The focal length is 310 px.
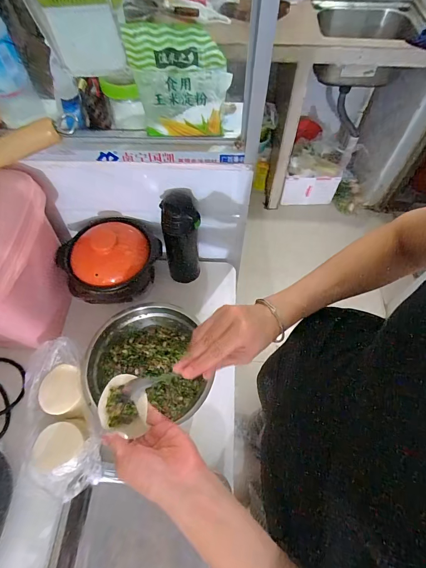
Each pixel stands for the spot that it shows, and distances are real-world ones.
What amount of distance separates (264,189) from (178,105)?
1428 mm

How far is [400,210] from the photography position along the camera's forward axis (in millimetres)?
1784

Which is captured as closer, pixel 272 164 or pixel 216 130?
pixel 216 130

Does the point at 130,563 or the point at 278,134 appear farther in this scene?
the point at 278,134

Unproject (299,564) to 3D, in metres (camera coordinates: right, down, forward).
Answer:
(0.073, 0.235, 0.263)

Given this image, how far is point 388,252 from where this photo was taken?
39.3 cm

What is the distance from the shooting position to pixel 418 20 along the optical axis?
1.271 meters

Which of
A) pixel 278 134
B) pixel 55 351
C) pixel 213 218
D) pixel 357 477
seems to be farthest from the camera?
pixel 278 134

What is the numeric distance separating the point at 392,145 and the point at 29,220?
1.801 meters

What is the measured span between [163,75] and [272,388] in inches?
17.11

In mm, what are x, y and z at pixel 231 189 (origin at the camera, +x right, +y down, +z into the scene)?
(34, -171, 564)

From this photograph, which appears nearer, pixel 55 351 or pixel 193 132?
pixel 193 132

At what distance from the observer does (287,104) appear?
1459 millimetres

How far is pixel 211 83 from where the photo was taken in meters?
0.431

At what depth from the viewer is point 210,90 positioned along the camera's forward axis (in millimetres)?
440

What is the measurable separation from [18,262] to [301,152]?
1.479m

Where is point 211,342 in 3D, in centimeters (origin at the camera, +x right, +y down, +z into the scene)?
(-0.2, 6.7, 36.3)

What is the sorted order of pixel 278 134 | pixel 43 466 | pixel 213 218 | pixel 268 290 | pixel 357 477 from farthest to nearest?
pixel 268 290 → pixel 278 134 → pixel 213 218 → pixel 43 466 → pixel 357 477

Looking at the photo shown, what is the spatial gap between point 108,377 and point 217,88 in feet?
1.649

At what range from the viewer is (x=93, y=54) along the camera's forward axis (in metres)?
0.410

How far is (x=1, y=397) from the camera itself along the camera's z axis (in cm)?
58.6

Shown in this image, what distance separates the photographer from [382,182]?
167.3 cm

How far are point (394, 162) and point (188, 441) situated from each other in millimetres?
1748
